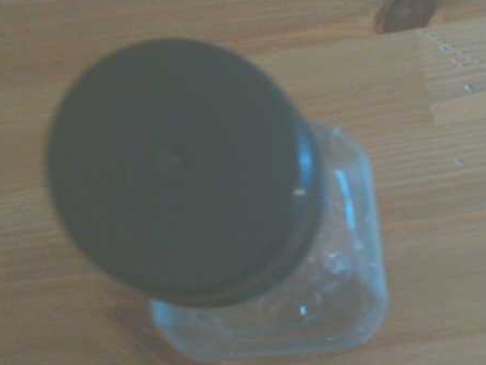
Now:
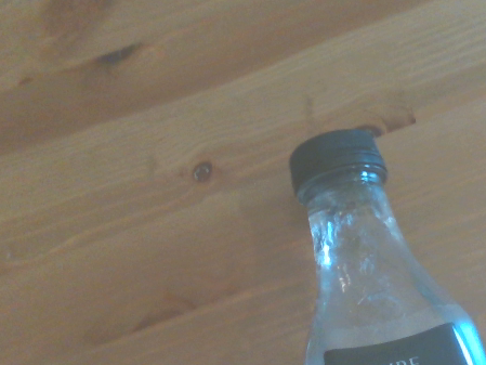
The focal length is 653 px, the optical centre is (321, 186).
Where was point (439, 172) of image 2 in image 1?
out of view
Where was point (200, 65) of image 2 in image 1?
out of view
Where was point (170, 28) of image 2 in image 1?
out of view
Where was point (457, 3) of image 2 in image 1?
out of view
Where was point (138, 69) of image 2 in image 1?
out of view
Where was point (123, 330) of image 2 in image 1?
out of view
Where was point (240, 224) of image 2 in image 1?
out of view
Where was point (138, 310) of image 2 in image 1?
out of view
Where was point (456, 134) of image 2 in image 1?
out of view
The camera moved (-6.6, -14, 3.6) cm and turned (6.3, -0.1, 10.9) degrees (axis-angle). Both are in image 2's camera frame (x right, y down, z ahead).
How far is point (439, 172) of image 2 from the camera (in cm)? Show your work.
In image 1: out of view, so can't triangulate
Depth by eye ≈ 30.9 cm
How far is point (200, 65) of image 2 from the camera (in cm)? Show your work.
In image 1: out of view, so can't triangulate
Depth by eye ≈ 33.5 cm
